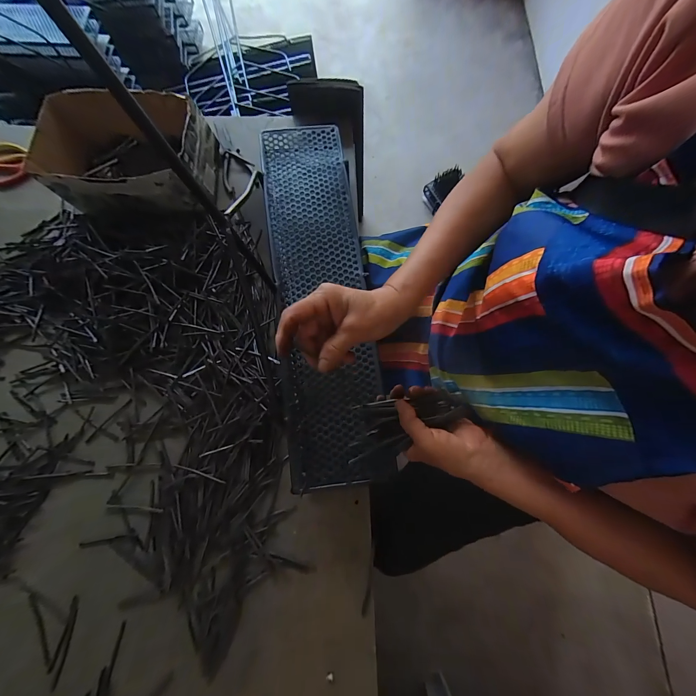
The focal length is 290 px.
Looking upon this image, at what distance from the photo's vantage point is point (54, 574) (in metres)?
0.46

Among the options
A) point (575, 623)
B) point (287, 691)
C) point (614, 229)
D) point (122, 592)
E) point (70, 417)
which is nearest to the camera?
point (614, 229)

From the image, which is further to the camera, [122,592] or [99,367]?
[99,367]

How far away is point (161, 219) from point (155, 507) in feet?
1.72

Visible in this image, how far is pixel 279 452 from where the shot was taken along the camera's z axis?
0.48 metres

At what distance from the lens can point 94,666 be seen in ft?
1.38

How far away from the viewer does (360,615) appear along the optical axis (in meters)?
0.43

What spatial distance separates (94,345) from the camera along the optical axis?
52.0 centimetres

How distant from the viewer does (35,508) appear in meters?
0.47

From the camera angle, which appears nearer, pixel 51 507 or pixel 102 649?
pixel 102 649

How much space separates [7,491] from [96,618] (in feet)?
0.81

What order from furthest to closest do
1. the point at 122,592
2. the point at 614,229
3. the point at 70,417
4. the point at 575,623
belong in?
the point at 575,623 → the point at 70,417 → the point at 122,592 → the point at 614,229

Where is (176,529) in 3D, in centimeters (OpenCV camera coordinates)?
(-27.0, 28.6, 46.2)

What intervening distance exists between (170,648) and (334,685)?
0.24m

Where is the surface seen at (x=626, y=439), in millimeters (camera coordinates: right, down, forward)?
(186, 61, 196)

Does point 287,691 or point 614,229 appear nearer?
point 614,229

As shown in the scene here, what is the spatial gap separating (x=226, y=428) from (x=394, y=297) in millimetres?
354

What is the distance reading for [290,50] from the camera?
1270 millimetres

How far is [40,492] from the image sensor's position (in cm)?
47.9

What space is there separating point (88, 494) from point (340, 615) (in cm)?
44.3

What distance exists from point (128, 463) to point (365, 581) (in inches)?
16.74

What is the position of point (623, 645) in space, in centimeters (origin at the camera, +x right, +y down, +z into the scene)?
(77.7, 84.1, 82.8)

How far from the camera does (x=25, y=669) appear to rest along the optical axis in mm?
425
